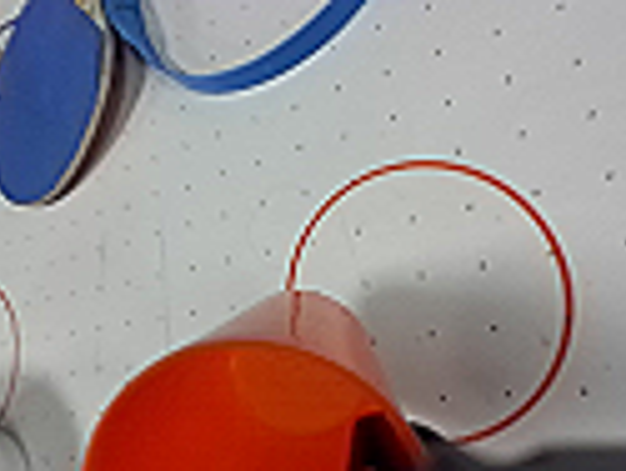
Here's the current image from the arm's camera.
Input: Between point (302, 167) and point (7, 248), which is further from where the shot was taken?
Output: point (7, 248)
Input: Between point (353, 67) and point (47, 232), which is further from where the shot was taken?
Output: point (47, 232)
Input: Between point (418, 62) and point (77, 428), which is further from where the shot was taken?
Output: point (77, 428)
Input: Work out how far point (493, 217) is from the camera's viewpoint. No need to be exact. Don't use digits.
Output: seven inches
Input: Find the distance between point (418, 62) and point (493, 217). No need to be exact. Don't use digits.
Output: three inches
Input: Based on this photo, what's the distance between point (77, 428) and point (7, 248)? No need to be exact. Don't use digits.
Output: six inches
